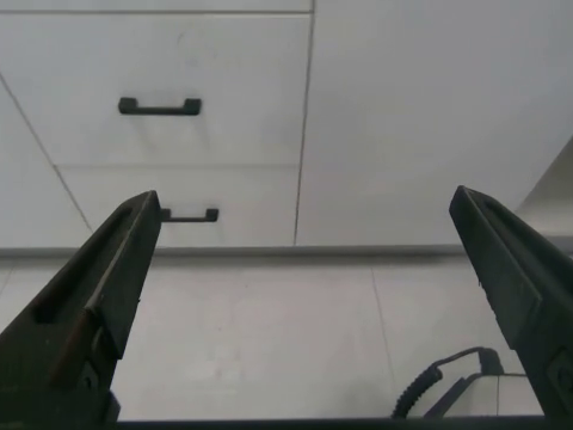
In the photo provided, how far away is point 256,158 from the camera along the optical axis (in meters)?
0.570

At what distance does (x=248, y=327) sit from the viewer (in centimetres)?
74.4

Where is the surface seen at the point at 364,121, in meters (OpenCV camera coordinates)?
(0.104, -0.126, 0.526)

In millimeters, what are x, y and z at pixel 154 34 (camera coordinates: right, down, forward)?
(-146, -199, 426)

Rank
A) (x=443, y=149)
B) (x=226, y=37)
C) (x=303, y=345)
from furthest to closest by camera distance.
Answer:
(x=303, y=345) > (x=443, y=149) > (x=226, y=37)

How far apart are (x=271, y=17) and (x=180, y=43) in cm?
10.6

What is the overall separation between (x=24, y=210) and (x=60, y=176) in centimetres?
12.4

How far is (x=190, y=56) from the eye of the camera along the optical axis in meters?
0.448

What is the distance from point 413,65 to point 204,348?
1.899 feet

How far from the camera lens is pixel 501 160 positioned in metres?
0.589

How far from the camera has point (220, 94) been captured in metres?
0.488

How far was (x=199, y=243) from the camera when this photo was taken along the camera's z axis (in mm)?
722

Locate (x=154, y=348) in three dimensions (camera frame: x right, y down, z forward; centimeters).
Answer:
(-24.5, 24.6, 71.0)

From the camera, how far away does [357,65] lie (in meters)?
0.464

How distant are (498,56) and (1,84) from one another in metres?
0.597

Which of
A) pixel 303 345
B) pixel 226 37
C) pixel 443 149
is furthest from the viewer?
pixel 303 345

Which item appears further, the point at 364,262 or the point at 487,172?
the point at 364,262

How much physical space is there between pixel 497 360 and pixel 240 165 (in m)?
0.584

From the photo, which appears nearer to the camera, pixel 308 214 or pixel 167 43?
pixel 167 43

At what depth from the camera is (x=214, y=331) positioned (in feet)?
2.419

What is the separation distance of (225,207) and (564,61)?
0.501 m

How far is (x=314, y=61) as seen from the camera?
45.8 centimetres
